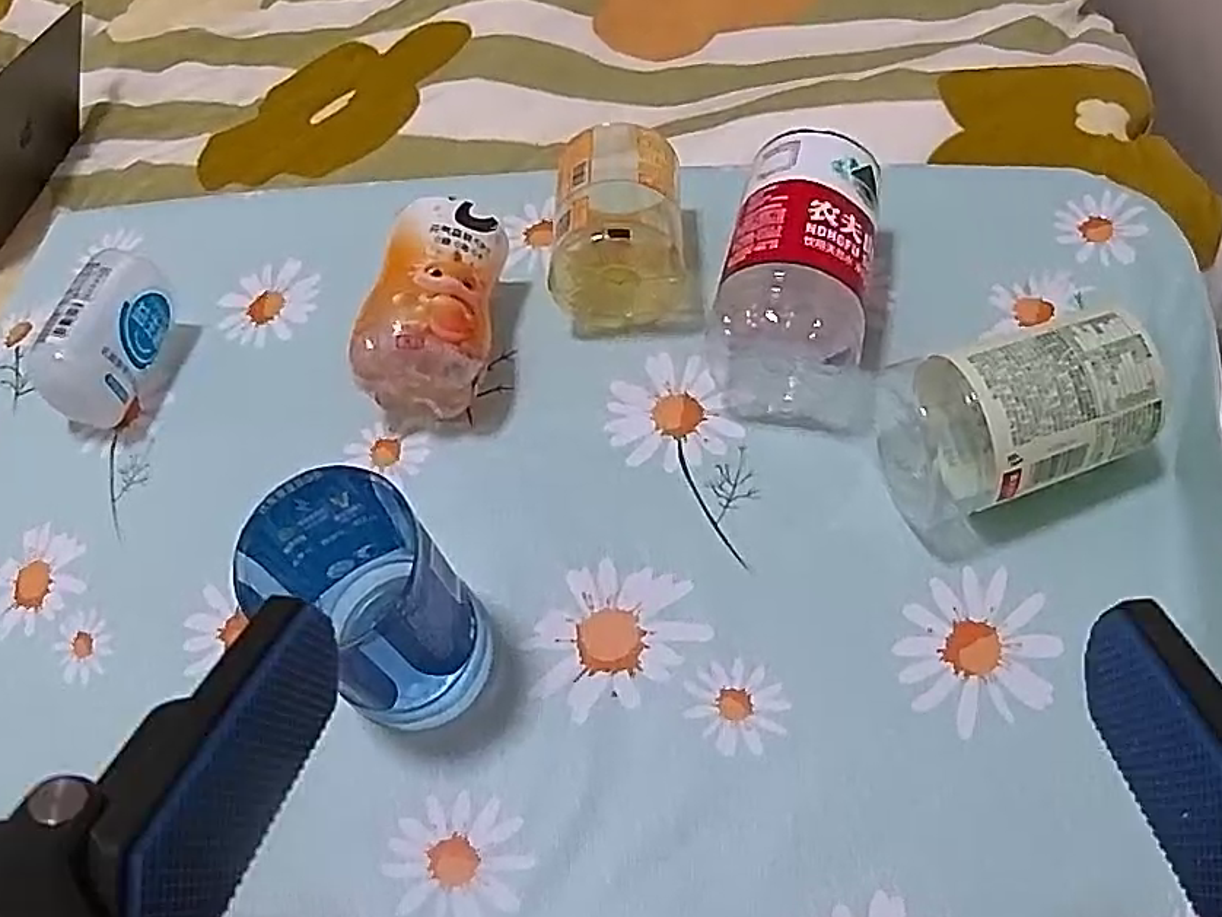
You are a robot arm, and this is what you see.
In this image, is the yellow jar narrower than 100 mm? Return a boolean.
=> True
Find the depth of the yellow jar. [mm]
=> 374
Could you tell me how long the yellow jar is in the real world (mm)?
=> 98
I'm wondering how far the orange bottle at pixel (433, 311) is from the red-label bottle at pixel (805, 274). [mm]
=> 150
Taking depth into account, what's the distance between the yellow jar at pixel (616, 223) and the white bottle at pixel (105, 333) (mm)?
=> 255
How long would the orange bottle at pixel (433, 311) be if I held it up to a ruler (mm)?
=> 102
